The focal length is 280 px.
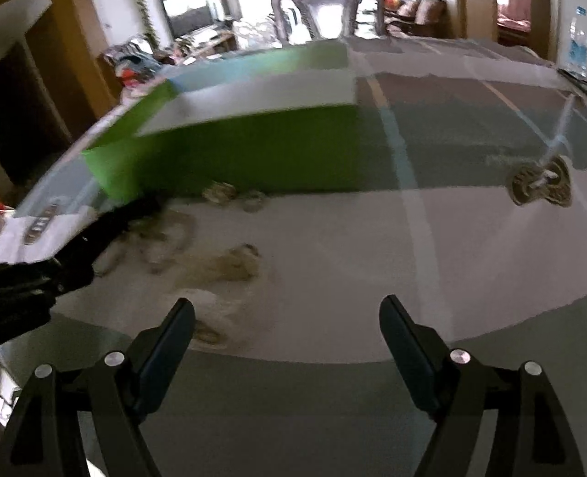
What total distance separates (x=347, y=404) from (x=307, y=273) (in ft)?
0.27

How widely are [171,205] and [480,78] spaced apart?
501 millimetres

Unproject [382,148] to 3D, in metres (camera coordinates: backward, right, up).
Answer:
(-0.246, 0.084, 0.084)

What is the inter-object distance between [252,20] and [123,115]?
15.348ft

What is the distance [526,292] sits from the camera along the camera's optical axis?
0.13 meters

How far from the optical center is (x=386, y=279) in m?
0.16

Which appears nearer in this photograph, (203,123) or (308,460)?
(308,460)

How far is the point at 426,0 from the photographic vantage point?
164.3 cm

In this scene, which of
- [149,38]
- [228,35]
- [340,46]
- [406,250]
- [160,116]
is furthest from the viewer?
[228,35]

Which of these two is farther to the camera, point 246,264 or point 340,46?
point 340,46

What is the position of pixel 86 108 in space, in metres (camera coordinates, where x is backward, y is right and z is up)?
(-2.430, -2.473, 1.526)

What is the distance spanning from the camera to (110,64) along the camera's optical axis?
7.126ft

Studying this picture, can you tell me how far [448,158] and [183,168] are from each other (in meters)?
0.23

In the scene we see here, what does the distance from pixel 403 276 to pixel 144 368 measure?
0.473 feet

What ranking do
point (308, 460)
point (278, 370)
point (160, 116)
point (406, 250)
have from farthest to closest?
1. point (160, 116)
2. point (406, 250)
3. point (278, 370)
4. point (308, 460)

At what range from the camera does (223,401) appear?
5.11 inches

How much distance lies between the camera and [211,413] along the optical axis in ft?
0.41

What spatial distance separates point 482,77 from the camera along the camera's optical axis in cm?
34.3

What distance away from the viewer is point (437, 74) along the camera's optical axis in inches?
14.02

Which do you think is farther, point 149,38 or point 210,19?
point 210,19

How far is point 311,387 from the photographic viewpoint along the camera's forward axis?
0.13 metres

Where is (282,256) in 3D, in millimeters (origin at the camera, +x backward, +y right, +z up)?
(-187, -7, -12)

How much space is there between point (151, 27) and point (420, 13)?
10.639 feet
